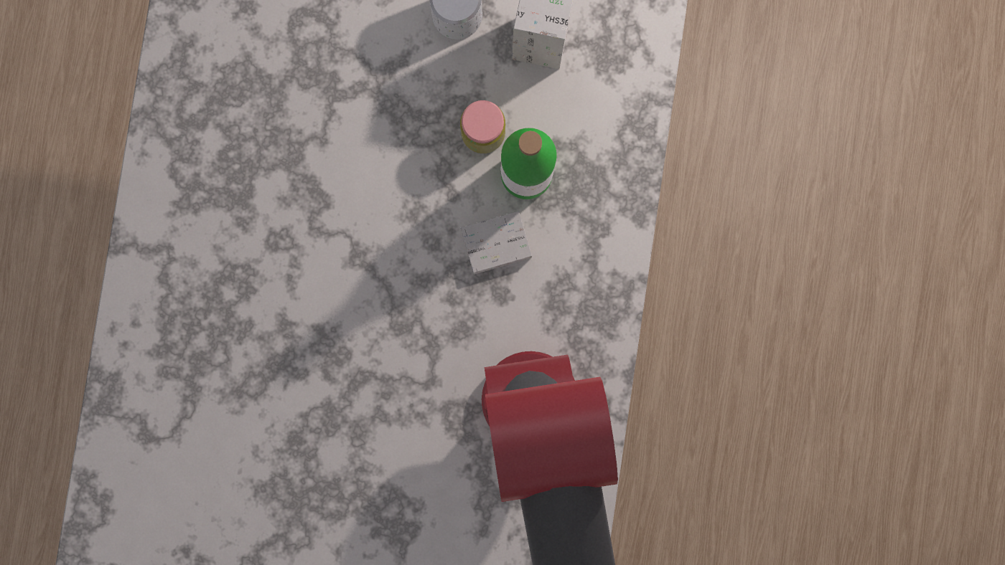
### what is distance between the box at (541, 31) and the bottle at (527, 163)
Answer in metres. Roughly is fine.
0.2 m

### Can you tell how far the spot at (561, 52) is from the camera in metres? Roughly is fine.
2.4 m

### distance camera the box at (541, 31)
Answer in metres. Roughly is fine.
2.3 m

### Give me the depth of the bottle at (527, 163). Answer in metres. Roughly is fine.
2.3 m

